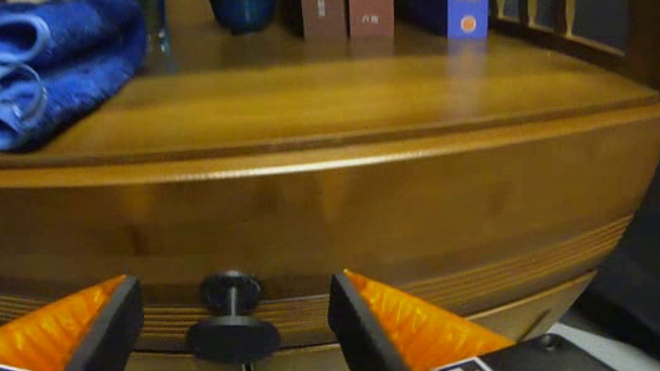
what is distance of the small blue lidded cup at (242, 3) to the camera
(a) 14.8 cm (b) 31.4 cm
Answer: b
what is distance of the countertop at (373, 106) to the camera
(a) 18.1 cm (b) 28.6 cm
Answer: a
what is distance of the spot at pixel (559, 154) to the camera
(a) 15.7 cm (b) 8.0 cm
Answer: a
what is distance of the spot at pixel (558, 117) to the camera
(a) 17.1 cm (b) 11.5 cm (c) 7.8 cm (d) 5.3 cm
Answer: a
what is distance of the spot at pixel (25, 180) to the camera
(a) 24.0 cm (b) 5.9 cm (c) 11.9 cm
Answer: c
